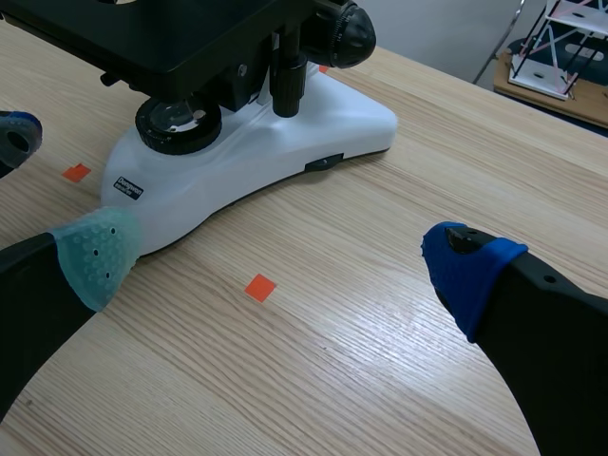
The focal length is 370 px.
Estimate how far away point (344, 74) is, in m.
0.475
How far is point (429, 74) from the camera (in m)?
0.490
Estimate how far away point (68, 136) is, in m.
0.379
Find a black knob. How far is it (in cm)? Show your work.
Position in the image: (338, 35)
Edges: (302, 46), (372, 28)
Apparent size = sqrt((372 - 302)^2 + (46 - 28)^2) = 72 px
Actual size ≈ 5.2 cm
Distance from the camera = focal length * actual size / apparent size = 370 * 5.2 / 72 = 26.7 cm
